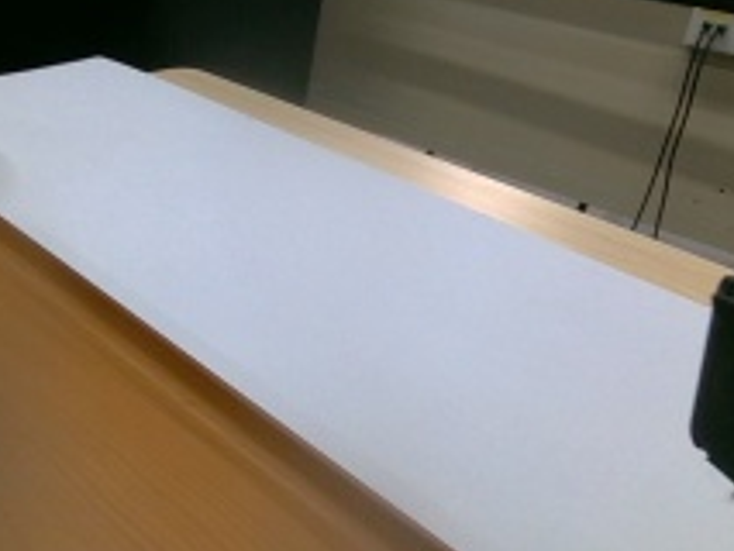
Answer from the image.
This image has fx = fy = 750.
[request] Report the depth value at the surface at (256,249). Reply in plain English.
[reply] 14.9 inches from the camera.
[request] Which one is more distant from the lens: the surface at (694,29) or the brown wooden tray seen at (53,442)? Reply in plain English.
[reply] Farther: the surface at (694,29)
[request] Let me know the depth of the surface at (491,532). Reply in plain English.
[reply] Roughly 9.6 inches from the viewpoint.
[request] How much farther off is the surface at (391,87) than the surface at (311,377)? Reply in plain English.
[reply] Estimated 54.9 inches.
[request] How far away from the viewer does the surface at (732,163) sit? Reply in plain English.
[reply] The camera is 54.7 inches from the surface at (732,163).
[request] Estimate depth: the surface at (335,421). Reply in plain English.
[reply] The surface at (335,421) sits about 10.9 inches away.
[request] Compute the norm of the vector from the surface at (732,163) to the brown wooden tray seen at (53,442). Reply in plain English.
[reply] Roughly 54.6 inches in a straight line.
